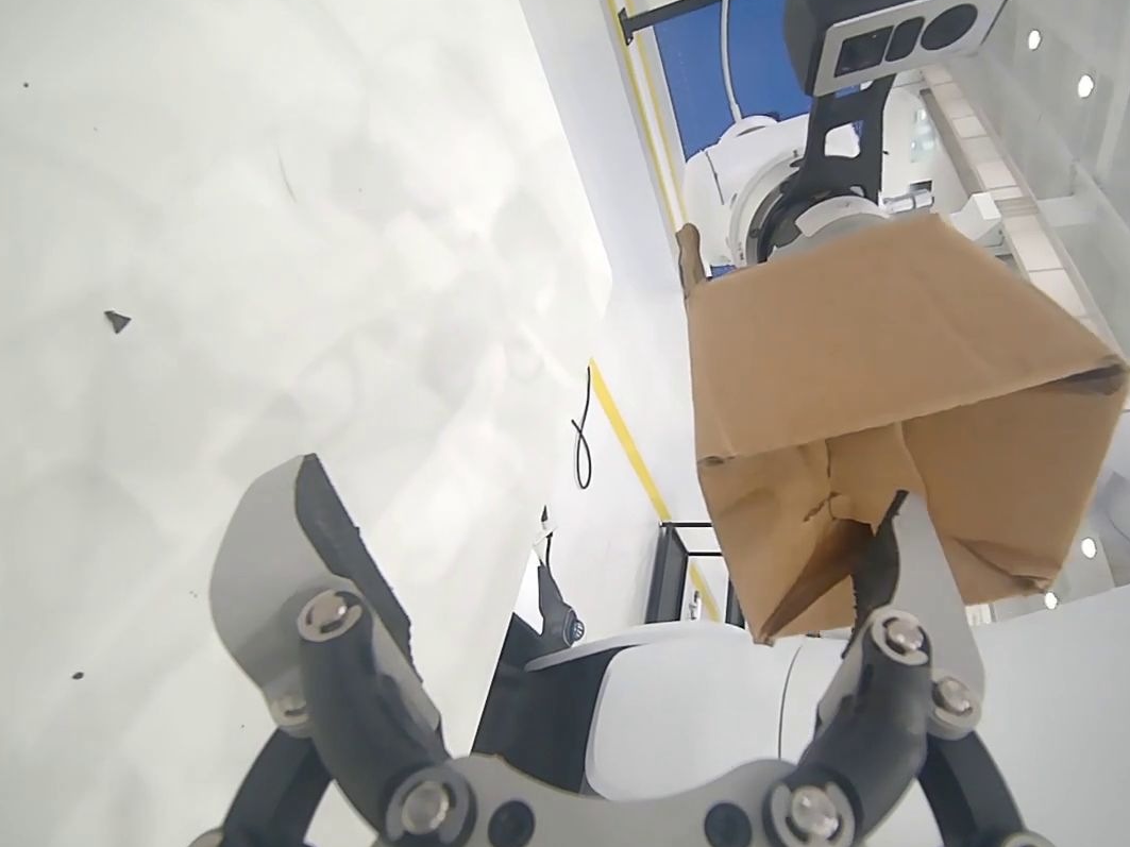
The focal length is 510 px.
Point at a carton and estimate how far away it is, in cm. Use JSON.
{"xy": [860, 368], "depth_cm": 10.9}
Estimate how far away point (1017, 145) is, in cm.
463.8
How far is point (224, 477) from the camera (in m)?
0.203
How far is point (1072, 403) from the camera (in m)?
0.098
